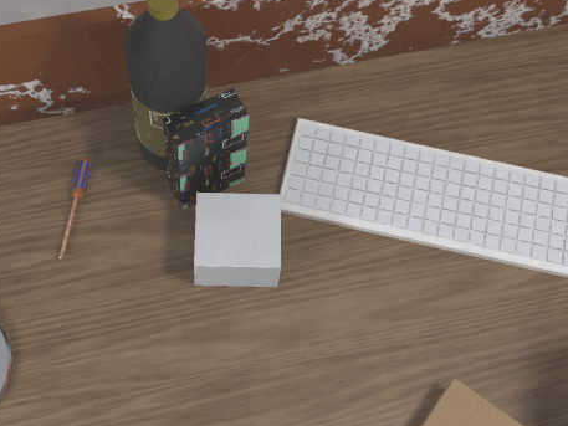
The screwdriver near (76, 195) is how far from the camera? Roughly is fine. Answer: 124 cm
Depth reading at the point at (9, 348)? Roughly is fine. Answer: 116 cm
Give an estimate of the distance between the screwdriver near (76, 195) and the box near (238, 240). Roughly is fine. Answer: 22 cm
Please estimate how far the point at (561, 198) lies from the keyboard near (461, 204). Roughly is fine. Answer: 12 cm
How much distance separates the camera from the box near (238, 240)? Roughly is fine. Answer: 117 cm
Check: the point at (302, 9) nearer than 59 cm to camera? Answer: no
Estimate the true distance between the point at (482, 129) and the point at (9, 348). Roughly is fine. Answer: 65 cm
